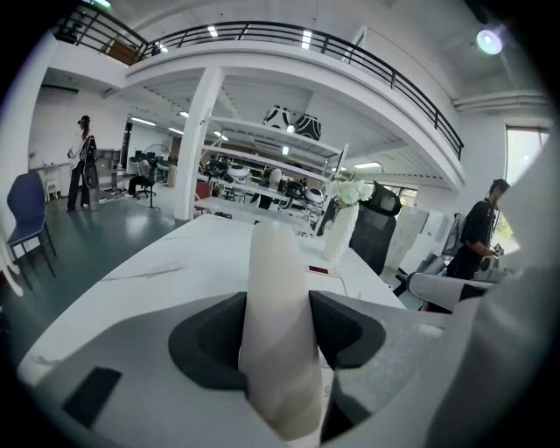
Now determine: pixel (213,194) or pixel (318,202), which is farther from the camera? Answer in JSON.
Answer: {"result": "pixel (213,194)"}
Depth estimate for pixel (364,153), please. Answer in centimeters. Answer in JSON.
Answer: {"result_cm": 286}
From the camera's point of view, which is nearer: pixel (201,211) or pixel (262,125)? Answer in JSON.
Answer: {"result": "pixel (262,125)"}
Between pixel (318,202) and pixel (353,136), what's the distance? Answer in centimeters. Answer in JSON.
Answer: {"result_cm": 224}
Find the depth of pixel (265,220). Answer in centimeters. Answer in JSON.
Answer: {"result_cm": 199}
Judging from the image, how far is pixel (364,153) from pixel (201,211)? Answer in centimeters. Answer in JSON.
Answer: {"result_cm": 422}
So how far away from us is pixel (353,136) in this picture? Answer in centimeters. Answer in JSON.
Answer: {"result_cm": 249}
